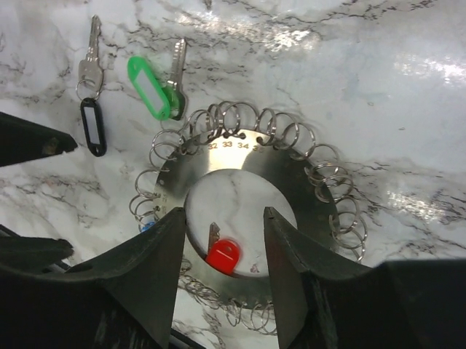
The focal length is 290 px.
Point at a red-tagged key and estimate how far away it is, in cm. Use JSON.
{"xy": [222, 258], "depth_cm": 21.8}
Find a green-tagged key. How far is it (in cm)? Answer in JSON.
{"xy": [143, 79], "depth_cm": 20.1}
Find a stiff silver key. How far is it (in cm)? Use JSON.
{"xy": [91, 73], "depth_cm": 21.9}
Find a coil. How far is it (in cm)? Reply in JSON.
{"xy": [223, 119], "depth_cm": 19.0}
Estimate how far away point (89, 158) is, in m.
0.249
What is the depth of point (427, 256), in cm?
16.6
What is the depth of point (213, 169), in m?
0.199
